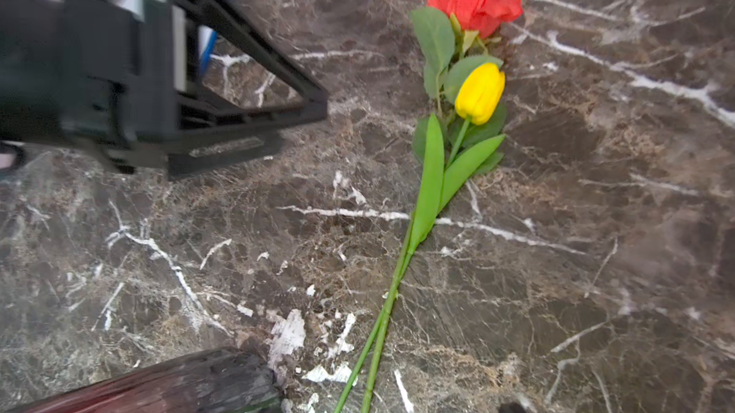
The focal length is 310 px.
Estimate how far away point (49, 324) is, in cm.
33.8
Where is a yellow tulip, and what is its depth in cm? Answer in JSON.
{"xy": [480, 92], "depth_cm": 25.7}
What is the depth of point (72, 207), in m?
0.37
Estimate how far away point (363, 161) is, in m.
0.30
